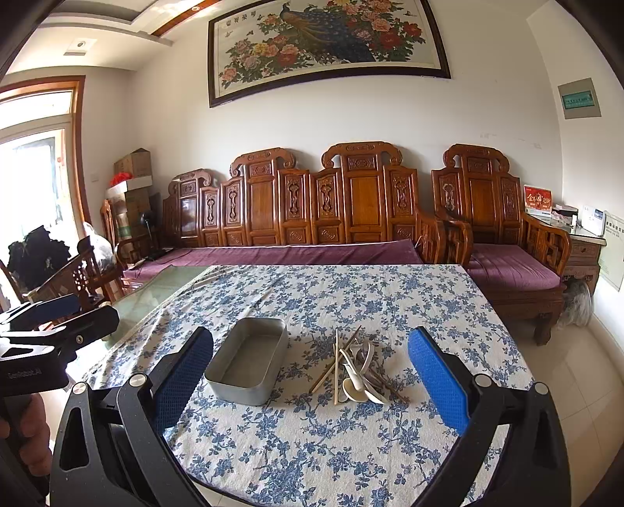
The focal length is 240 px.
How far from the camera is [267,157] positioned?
61.23 inches

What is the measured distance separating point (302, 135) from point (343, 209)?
59.7 centimetres

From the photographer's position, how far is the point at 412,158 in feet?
4.468

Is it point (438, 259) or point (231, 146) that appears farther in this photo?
point (231, 146)

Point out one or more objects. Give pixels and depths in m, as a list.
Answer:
- empty grey rectangular metal tin (248, 361): 0.481 m

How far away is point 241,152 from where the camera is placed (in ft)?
5.338

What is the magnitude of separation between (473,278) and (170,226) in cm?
225.4

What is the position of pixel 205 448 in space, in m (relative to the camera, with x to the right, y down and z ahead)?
(-0.172, 0.302, 0.278)

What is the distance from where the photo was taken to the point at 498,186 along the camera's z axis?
1.173 m

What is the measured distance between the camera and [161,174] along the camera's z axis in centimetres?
185.8

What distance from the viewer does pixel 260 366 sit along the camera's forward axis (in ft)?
1.535

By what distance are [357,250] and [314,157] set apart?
70.4 cm

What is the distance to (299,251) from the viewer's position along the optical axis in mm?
1445

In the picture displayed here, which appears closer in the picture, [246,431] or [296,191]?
[246,431]

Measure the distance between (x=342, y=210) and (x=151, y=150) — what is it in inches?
77.20

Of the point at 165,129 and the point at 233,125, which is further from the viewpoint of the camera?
the point at 165,129

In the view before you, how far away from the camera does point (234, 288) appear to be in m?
0.824

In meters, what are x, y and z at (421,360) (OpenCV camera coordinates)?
(0.053, 0.047, 0.101)
